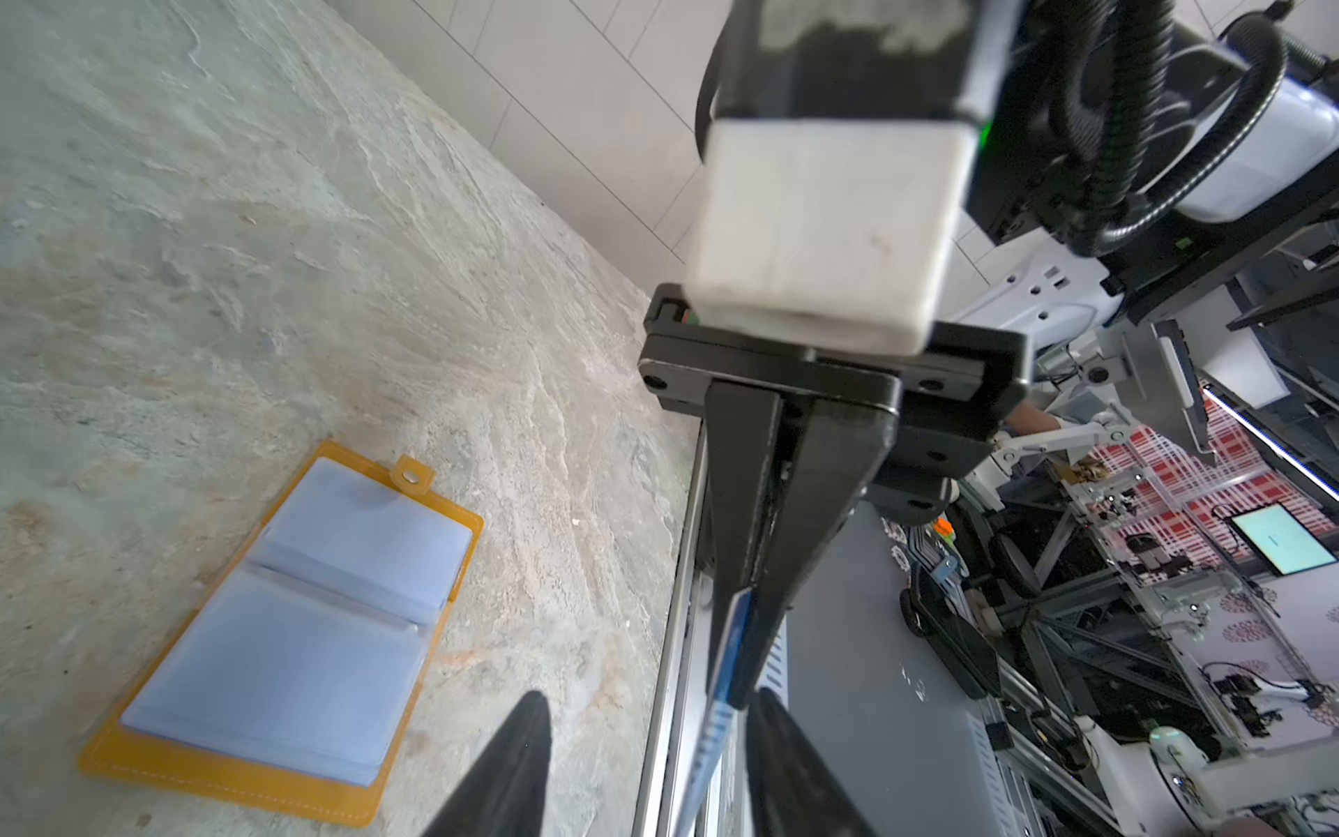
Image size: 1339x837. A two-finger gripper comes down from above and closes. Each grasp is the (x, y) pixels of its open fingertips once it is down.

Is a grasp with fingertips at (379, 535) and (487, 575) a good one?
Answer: No

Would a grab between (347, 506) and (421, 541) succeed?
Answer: No

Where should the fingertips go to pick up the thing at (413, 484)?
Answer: [[370, 469], [439, 502]]

